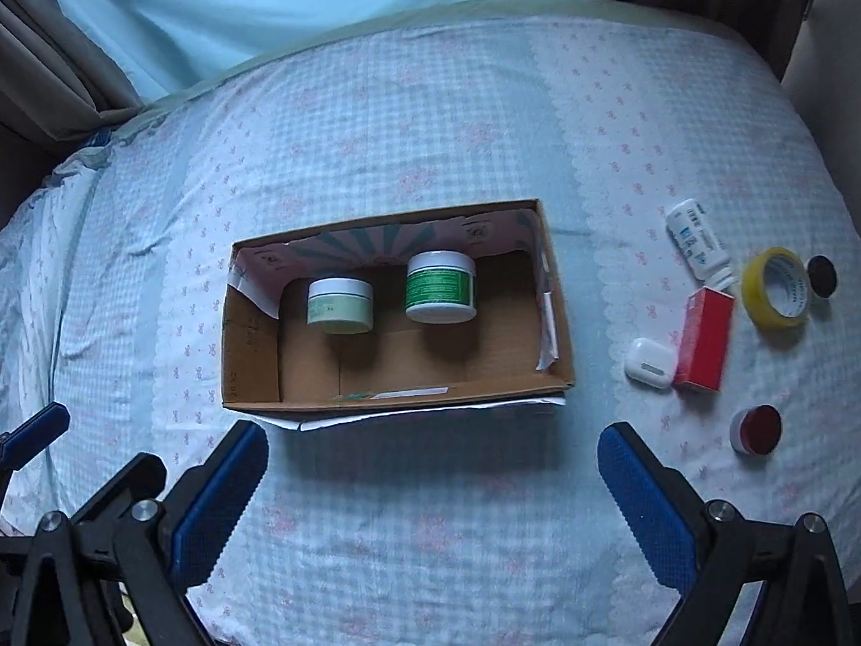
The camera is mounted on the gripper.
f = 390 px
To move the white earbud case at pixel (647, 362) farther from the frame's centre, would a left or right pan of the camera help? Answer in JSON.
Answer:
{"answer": "left"}
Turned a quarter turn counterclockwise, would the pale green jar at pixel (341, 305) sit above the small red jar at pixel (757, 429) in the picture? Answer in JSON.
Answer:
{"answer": "no"}
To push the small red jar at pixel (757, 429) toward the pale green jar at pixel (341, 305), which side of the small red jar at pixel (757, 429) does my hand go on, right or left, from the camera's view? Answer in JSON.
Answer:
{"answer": "right"}
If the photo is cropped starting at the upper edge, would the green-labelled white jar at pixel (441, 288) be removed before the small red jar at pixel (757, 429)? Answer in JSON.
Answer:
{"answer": "yes"}
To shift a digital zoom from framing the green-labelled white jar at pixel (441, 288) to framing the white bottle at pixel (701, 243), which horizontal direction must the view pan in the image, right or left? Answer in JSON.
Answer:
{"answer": "right"}
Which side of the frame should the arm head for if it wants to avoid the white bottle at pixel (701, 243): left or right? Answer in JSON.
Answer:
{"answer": "left"}
